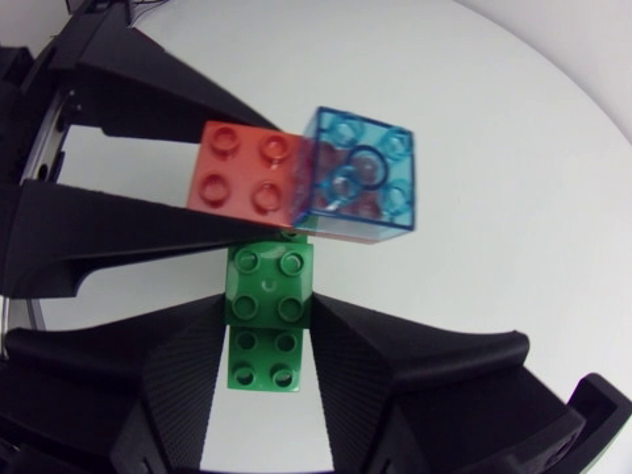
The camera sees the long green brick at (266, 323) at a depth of 10.4 cm.
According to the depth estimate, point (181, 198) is 28.8 cm from the camera.
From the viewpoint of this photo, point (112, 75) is 6.4 cm away.
